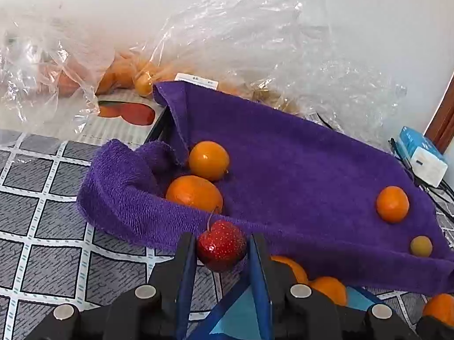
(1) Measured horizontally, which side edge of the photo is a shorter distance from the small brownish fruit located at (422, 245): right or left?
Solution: Right.
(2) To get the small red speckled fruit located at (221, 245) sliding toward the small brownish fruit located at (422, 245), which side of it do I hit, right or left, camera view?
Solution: Left.
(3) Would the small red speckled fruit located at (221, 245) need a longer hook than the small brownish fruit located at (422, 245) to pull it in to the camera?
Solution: No.
